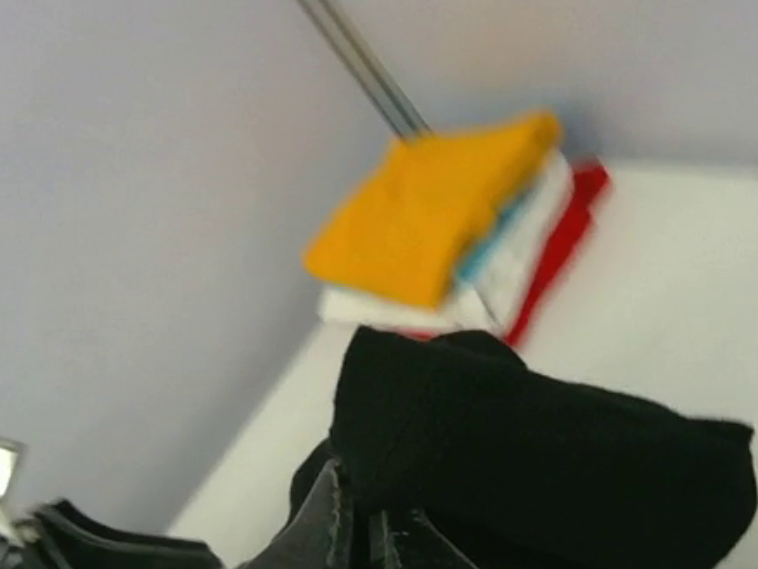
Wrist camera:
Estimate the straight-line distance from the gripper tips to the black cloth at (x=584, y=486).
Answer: 4.4 centimetres
